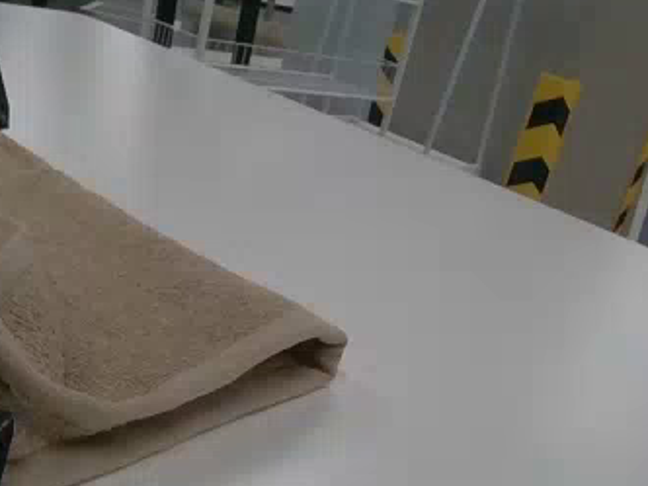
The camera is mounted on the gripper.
Check whether the distance from the camera to pixel (231, 143) is below 10 inches. No
Where along the depth axis is pixel (145, 416), counting from the camera in inches? Use a full sentence. From the viewpoint of this photo, pixel (145, 416) is 8.7 inches away.
With pixel (110, 471) as zero, what's the depth of pixel (475, 94) in inches? Use a full sentence. From the viewpoint, pixel (475, 94) is farther than pixel (110, 471) by approximately 91.1 inches.
Find the depth of pixel (336, 436). (in inches) Use a full sentence. From the lens, pixel (336, 436) is about 10.4 inches away.
Estimate the true distance between pixel (110, 471) and pixel (526, 26). (in inches) Use a full sentence. The direct distance between pixel (110, 471) and pixel (526, 26) works out to 93.3 inches.
I need the actual distance from pixel (336, 436) to pixel (475, 94), not the on-screen one. (in inches) Use a full sentence. The distance separating pixel (336, 436) and pixel (475, 94) is roughly 93.8 inches.
If you stretched a string from pixel (186, 180) straight to pixel (231, 143), how long would it be in inches? Use a full sentence. The actual distance between pixel (186, 180) and pixel (231, 143) is close to 5.0 inches.
what depth is pixel (186, 180) at
(in inches) Use a full sentence. Relative to the camera, pixel (186, 180) sits at a depth of 19.4 inches.
